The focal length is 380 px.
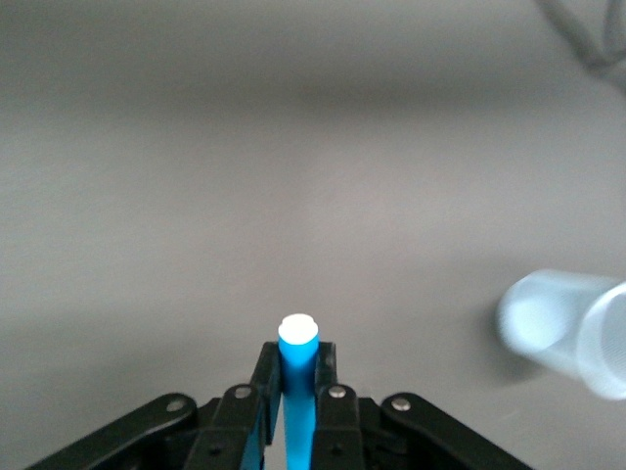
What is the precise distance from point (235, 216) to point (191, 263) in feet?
0.179

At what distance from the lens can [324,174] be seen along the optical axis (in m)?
0.345

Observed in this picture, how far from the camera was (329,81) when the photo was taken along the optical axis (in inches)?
13.53

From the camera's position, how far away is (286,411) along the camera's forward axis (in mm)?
158

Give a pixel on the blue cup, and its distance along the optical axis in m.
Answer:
(567, 329), 0.302 m

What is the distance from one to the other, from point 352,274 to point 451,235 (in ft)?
0.358

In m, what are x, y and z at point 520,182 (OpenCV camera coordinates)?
(0.214, -0.056, 0.393)

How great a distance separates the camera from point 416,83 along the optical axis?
0.363 m

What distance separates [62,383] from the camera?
301 millimetres

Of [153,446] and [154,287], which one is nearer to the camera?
[153,446]

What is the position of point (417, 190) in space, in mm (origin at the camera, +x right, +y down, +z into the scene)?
(98, -44, 366)

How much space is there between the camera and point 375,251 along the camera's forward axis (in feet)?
1.174

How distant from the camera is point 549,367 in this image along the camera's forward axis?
0.407 m

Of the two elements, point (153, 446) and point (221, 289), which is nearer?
point (153, 446)

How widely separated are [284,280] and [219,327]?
0.069 m

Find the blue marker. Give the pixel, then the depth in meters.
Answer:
(298, 377), 0.147 meters

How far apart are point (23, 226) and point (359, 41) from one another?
32.4 centimetres

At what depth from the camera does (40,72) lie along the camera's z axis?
0.957 feet
